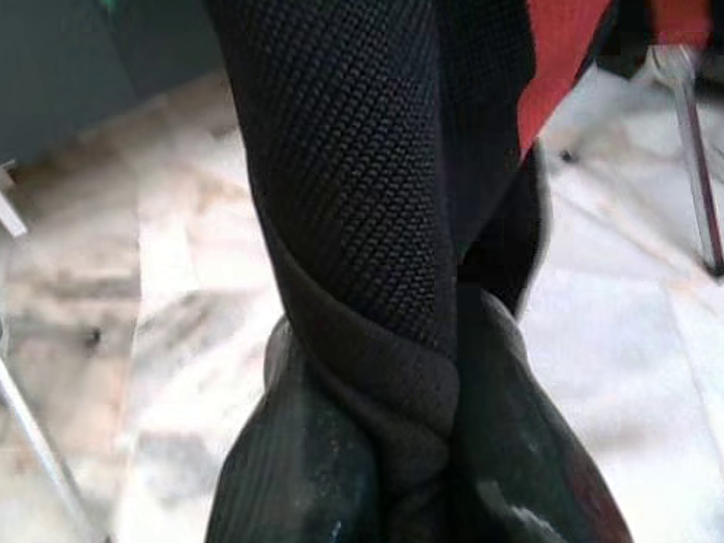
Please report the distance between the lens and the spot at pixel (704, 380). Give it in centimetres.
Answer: The depth is 84.5 centimetres.
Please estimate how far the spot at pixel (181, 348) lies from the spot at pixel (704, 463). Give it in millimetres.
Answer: My estimate is 801 millimetres.
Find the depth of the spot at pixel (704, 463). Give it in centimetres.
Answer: Maybe 77.6 centimetres.
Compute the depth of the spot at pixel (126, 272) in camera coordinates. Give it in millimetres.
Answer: Looks like 1153 millimetres.
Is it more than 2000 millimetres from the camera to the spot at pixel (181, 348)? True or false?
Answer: False
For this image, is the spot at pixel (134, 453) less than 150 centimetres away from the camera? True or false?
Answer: True
